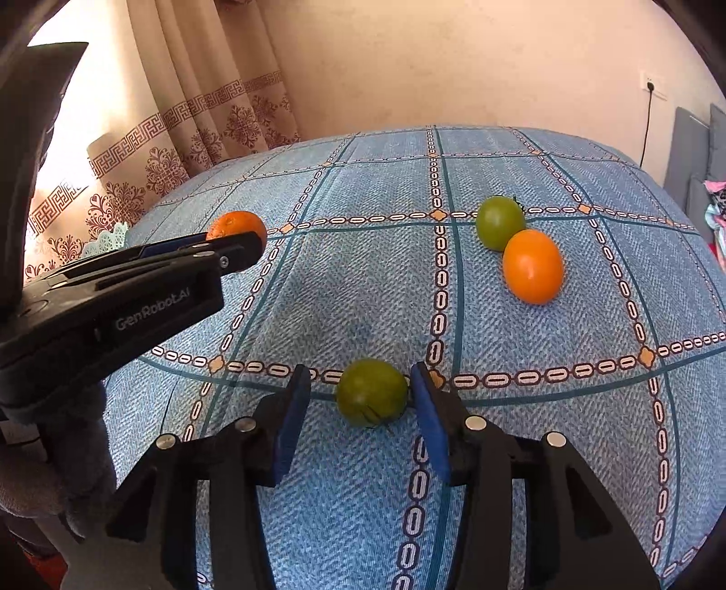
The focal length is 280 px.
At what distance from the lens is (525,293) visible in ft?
0.41

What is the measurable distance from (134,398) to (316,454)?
14.6 cm

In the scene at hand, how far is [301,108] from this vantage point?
88.5cm

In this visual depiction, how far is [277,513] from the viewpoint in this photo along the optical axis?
0.09 meters

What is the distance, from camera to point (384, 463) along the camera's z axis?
0.335 ft

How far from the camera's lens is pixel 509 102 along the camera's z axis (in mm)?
698

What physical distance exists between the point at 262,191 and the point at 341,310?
215mm

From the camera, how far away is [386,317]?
151mm

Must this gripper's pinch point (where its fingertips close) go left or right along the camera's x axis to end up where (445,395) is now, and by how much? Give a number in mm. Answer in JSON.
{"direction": "right", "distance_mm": 28}

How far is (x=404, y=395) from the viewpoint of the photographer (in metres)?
0.11

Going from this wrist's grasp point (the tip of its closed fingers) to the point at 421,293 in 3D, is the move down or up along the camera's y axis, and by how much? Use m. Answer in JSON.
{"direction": "up", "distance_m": 0.040}

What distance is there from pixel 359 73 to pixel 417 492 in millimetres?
1096

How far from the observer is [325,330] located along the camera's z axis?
0.15 meters

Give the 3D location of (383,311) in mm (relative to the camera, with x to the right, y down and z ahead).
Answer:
(13, 6, 155)

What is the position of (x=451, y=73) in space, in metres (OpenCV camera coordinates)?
(0.309, -0.770, 0.683)

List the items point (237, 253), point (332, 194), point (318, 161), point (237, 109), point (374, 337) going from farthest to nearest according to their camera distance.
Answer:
point (237, 109) → point (318, 161) → point (332, 194) → point (374, 337) → point (237, 253)

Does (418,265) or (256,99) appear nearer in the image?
(418,265)

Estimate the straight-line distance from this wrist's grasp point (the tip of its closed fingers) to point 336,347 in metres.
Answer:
0.03

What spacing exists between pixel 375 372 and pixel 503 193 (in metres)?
0.19

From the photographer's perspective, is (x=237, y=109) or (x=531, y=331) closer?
(x=531, y=331)

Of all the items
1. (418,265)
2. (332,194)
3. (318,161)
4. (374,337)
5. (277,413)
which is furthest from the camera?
(318,161)

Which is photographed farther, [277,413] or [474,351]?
[474,351]

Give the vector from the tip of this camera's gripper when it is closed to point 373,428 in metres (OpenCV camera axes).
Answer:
(0.005, 0.020, -0.016)

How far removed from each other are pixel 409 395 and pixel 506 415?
0.148ft

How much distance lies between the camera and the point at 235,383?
143mm

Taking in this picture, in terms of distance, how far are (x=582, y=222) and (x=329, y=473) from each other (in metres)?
0.23

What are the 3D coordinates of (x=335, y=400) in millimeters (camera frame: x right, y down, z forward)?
(-12, 48, 127)
